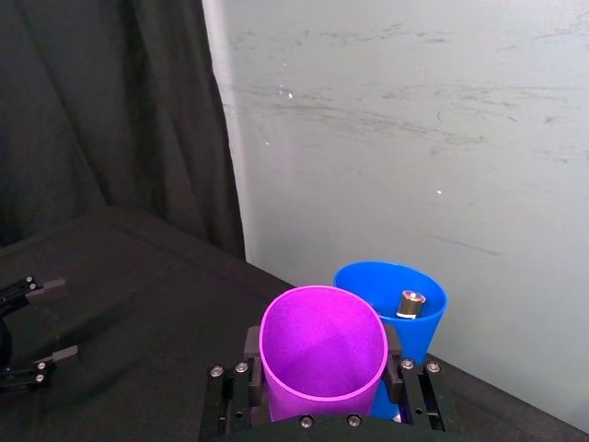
[request] Distance of the point at (x=573, y=393) from camera < 830 mm? (Y/N)
[reply] Y
[request] Taking 80 mm as the threshold, is the point at (x=354, y=327) beyond it from the camera? (Y/N)
[reply] Y
[request] Depth check: which is nearer the camera, the point at (x=570, y=83) or the point at (x=144, y=238)?
[reply] point at (x=570, y=83)
[request] In the actual world, the point at (x=530, y=282) is how far from the point at (x=144, y=238), in millimeters? Digits only.
[reply] 657
[request] Let me check the distance from the point at (x=354, y=327) to the point at (x=473, y=105). Measure in millimeters. Digits only.
[reply] 478
[request] how far is it the point at (x=573, y=393) to the point at (x=570, y=83)
Measure in millimeters. Digits only.
[reply] 511
[request] What is the distance between the camera and the point at (x=530, y=282), in millimeters? Digits only.
[reply] 578
[request] What's the z-distance of the point at (x=473, y=105) from the camera, in millimeters? Digits only.
[reply] 520
